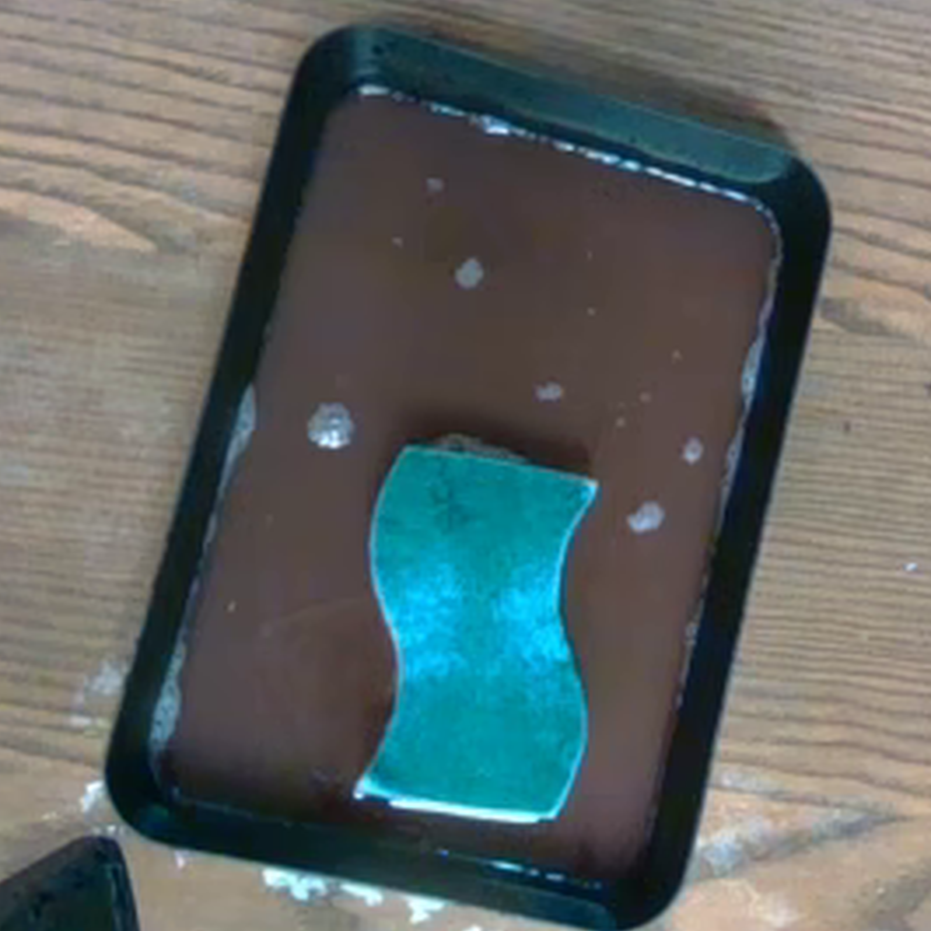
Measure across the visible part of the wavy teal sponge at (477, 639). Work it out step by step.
Real size ~ 12.4 cm
Edges: (466, 813), (490, 454)
Size in the image = sqrt((490 - 466)**2 + (813 - 454)**2) = 360 px
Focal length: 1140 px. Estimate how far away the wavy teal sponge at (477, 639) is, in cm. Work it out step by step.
Depth = focal length * real size / size in the image = 1140 * 12.4 / 360 = 39.3 cm
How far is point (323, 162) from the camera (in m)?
0.399
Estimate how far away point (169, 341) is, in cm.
39.4
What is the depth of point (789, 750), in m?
0.423
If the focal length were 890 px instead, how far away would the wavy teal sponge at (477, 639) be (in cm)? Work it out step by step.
Depth = focal length * real size / size in the image = 890 * 12.4 / 360 = 30.7 cm
